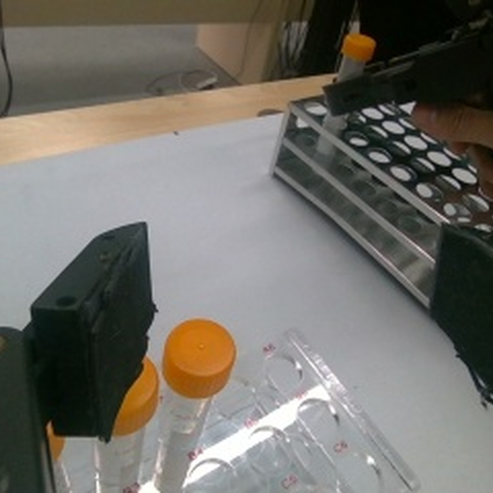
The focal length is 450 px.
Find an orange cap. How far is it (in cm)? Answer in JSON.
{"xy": [200, 344], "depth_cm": 13.1}
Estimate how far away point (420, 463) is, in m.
0.243
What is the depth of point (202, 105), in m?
0.523
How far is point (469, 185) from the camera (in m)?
0.317
